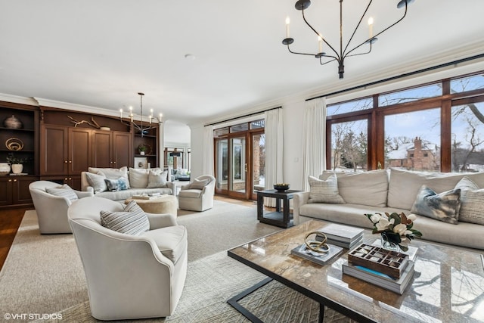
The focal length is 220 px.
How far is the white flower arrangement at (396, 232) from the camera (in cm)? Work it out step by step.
Endpoints: (364, 214), (422, 235)
Physical size ≈ 39.0 cm
Size in the image = √((422 - 364)² + (235 - 214)²) = 62 px
Distance from the camera = focal length × physical size / size in the image = 220 × 39.0 / 62 = 138.4 cm
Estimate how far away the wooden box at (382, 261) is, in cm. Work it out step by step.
Endpoints: (350, 251), (404, 269)
Physical size ≈ 32.6 cm
Size in the image = √((404 - 350)² + (269 - 251)²) = 57 px
Distance from the camera = focal length × physical size / size in the image = 220 × 32.6 / 57 = 125.8 cm
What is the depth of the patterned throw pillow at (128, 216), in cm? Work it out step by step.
Endpoints: (100, 218), (148, 218)
Physical size ≈ 38.1 cm
Size in the image = 148 - 100 = 48 px
Distance from the camera = focal length × physical size / size in the image = 220 × 38.1 / 48 = 174.6 cm
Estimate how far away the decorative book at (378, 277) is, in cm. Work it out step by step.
Endpoints: (342, 272), (414, 270)
Physical size ≈ 38.6 cm
Size in the image = √((414 - 342)² + (272 - 270)²) = 72 px
Distance from the camera = focal length × physical size / size in the image = 220 × 38.6 / 72 = 117.9 cm
